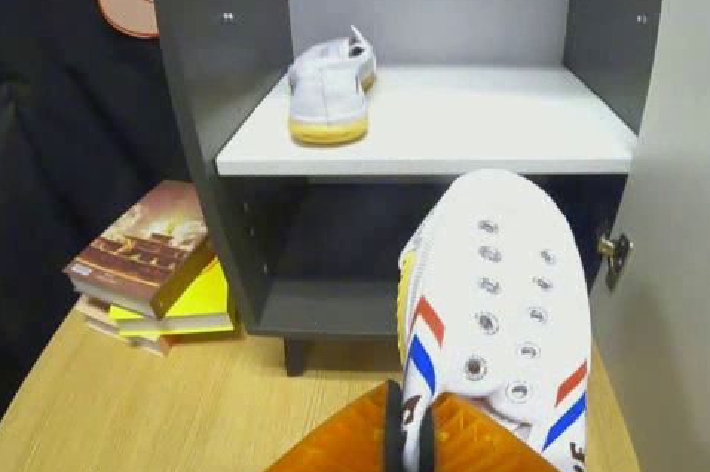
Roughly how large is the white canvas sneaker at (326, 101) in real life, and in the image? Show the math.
Physical size: about 5.4 cm
Edge pixels: (290, 101), (366, 101)
Apparent size = 366 - 290 = 76 px
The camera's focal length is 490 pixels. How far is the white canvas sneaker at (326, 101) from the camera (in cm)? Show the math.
Depth = focal length * physical size / apparent size = 490 * 5.4 / 76 = 34.8 cm
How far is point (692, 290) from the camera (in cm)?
26.6
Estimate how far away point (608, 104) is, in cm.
42.9
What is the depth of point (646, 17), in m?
0.326
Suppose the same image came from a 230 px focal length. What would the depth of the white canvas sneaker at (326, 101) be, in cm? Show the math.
Depth = focal length * physical size / apparent size = 230 * 5.4 / 76 = 16.3 cm
